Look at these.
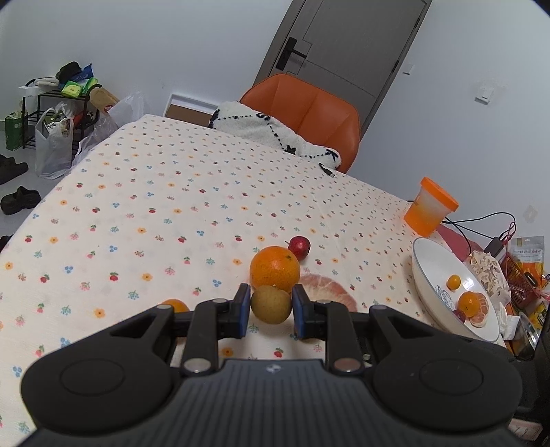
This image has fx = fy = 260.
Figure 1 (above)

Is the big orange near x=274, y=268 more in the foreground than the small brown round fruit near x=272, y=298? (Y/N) N
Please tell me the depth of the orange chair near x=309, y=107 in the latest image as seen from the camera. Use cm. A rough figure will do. 91 cm
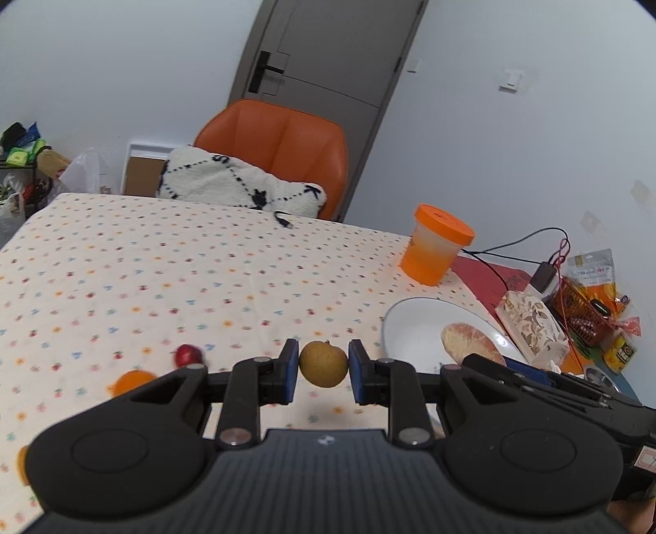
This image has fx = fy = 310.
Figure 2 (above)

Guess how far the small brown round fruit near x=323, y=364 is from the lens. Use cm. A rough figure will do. 13 cm
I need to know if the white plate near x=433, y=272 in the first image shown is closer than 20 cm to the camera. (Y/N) N
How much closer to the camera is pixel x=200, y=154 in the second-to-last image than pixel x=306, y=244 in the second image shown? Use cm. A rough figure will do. 9 cm
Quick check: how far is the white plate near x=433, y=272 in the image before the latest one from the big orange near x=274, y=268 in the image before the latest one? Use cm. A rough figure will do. 31 cm
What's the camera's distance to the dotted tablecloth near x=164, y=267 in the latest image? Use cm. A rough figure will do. 30 cm
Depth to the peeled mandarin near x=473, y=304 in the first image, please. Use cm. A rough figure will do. 28 cm
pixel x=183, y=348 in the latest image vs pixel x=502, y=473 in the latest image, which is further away Pixel x=183, y=348 in the latest image
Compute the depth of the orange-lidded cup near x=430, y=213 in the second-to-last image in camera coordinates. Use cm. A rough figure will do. 46 cm
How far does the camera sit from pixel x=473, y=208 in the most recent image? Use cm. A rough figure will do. 106 cm
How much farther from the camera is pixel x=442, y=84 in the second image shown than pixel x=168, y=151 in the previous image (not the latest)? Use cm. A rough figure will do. 86 cm
